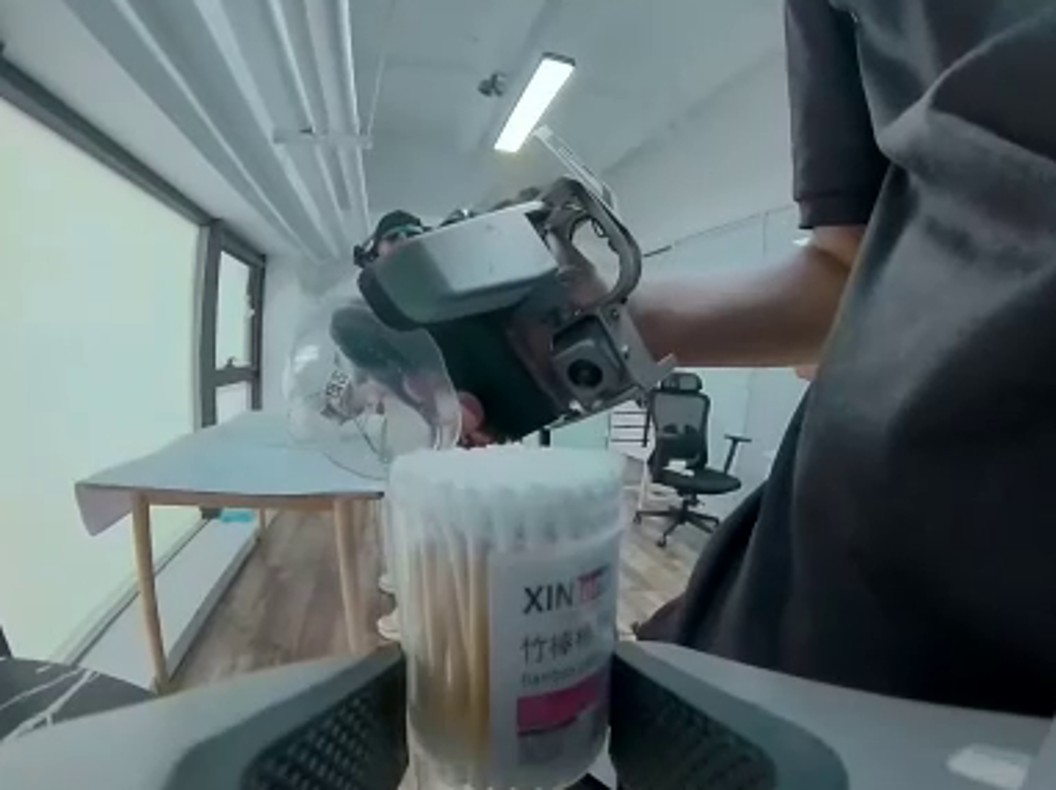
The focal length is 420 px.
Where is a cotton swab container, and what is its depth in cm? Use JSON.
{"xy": [501, 622], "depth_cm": 7.4}
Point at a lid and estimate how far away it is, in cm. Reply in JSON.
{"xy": [316, 393], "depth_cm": 13.0}
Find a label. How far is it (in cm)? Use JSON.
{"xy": [557, 639], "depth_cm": 7.6}
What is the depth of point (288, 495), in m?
0.896
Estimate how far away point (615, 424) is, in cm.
451.2
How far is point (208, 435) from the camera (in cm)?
140.1
